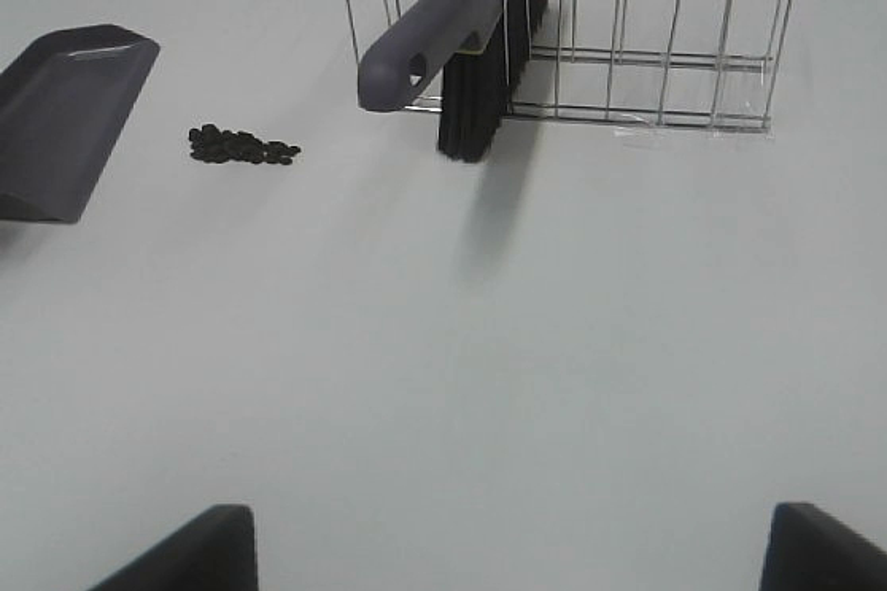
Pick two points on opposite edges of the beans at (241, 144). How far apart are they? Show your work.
Actual size ≈ 7.7 cm
Endpoints: (189, 143), (297, 146)
Apparent size = sqrt((297 - 189)^2 + (146 - 143)^2) = 108 px
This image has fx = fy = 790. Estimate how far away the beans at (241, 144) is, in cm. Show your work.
Depth = focal length * actual size / apparent size = 790 * 7.7 / 108 = 56.3 cm
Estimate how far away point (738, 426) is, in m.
0.404
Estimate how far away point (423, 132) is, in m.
0.572
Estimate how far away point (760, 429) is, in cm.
40.2
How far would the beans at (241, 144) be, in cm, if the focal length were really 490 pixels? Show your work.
Depth = focal length * actual size / apparent size = 490 * 7.7 / 108 = 34.9 cm
